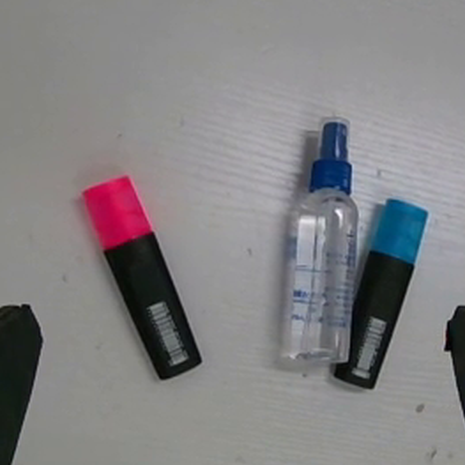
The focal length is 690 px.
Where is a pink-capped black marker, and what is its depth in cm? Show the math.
Position in the image: (138, 274)
Endpoints: (104, 183), (180, 373)
Apparent size = √((180 − 104)² + (373 − 183)²) = 205 px
Real size ≈ 10.4 cm
Distance = focal length × real size ÷ apparent size = 690 × 10.4 ÷ 205 = 35.0 cm
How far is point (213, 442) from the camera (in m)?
0.36
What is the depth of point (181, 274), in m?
0.37
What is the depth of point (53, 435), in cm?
34.5
